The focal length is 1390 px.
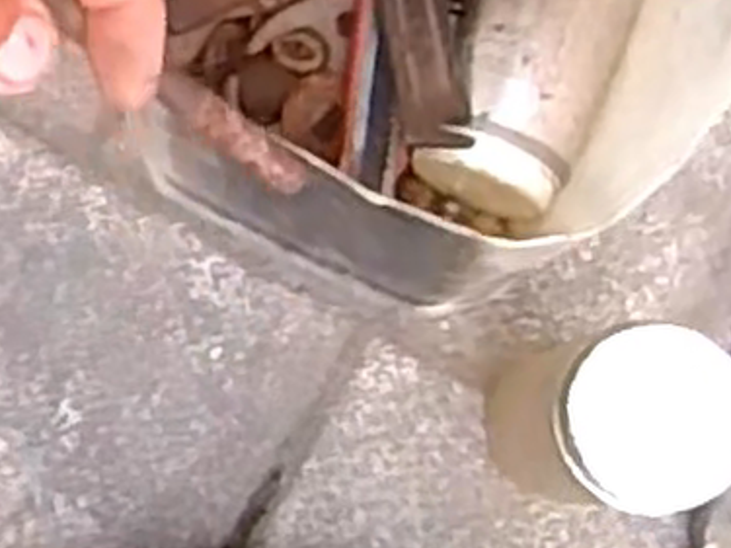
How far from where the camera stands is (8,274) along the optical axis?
21.90 inches

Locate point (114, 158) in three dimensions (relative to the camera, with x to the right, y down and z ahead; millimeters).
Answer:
(-103, -47, 566)

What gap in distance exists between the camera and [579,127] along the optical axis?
536 millimetres

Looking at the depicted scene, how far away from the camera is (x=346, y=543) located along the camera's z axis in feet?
1.830

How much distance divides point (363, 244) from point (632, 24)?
0.152 m

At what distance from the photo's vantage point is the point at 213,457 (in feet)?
1.834

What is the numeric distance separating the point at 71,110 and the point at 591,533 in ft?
0.892

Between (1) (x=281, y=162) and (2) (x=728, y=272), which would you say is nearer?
(1) (x=281, y=162)

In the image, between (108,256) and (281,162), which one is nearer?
(281,162)

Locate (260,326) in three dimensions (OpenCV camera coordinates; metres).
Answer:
(-0.043, 0.021, 0.565)

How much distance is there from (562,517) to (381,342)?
0.099 metres

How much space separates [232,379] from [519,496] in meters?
0.123

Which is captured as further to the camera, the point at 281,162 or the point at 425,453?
the point at 425,453

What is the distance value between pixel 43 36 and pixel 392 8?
24.3cm

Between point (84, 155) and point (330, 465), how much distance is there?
0.161 meters

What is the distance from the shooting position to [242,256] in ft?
1.863

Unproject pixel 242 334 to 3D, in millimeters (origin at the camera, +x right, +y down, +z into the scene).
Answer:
(-50, 24, 564)

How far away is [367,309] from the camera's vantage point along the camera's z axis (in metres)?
0.570

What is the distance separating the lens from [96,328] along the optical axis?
0.557m

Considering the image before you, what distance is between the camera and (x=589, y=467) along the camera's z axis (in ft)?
1.438

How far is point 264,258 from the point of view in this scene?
1.863 feet
